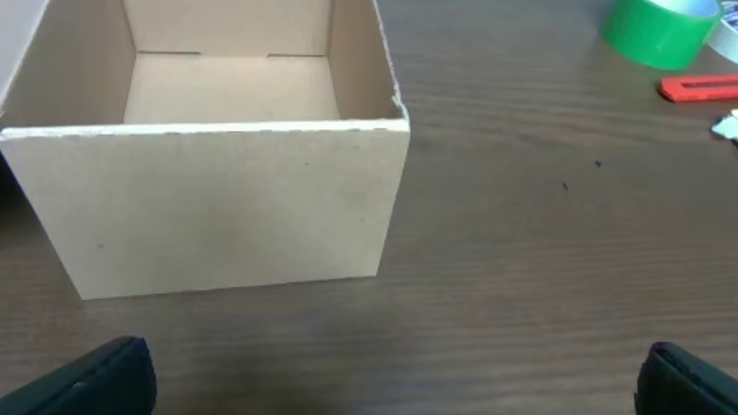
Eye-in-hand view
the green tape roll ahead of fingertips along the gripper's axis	37 cm
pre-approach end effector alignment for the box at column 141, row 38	left 16 cm / up 1 cm
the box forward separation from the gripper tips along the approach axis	28 cm
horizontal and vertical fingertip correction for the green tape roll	right 22 cm / up 1 cm
